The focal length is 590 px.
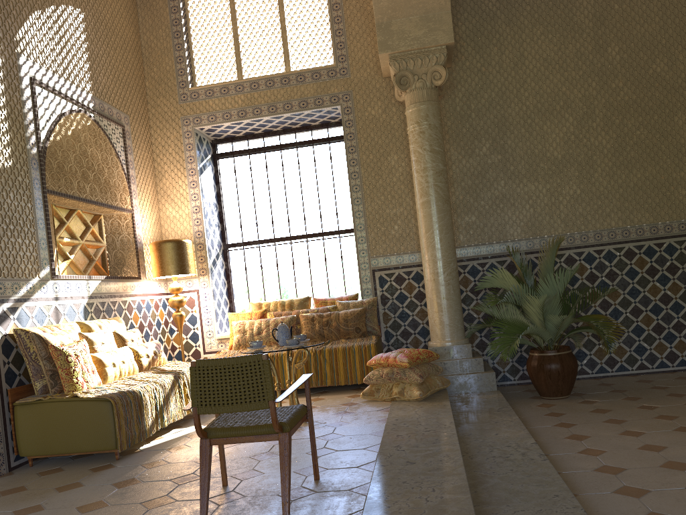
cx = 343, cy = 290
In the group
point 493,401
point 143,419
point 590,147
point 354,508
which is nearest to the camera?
point 354,508

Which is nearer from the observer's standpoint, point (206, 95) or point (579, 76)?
point (579, 76)

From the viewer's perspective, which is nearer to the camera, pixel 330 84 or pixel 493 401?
pixel 493 401

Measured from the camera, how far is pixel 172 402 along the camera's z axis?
310 inches

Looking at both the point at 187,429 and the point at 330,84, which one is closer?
the point at 187,429

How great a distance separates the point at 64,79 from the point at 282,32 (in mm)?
4277

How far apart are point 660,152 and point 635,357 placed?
138 inches

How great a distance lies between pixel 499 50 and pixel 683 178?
3814 millimetres

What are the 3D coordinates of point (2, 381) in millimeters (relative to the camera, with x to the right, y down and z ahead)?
(-3843, 1028, 6692)

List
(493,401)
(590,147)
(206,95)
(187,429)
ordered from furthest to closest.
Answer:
(206,95) → (590,147) → (493,401) → (187,429)

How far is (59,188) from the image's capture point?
8.18 m

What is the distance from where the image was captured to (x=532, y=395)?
9.43 meters

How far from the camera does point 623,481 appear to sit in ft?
17.6

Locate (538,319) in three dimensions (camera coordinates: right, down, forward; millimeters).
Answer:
(2893, 426, 8759)

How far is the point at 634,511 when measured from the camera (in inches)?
184

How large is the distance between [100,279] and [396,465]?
578 cm

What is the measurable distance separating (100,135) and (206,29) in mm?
3502

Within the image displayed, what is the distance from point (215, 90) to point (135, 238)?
3210mm

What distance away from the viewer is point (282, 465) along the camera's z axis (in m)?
4.51

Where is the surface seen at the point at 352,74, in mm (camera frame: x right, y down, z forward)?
(164, -3927, 10766)

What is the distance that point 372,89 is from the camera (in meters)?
10.7

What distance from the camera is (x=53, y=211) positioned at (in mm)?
8392

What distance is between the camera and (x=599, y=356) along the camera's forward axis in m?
10.3
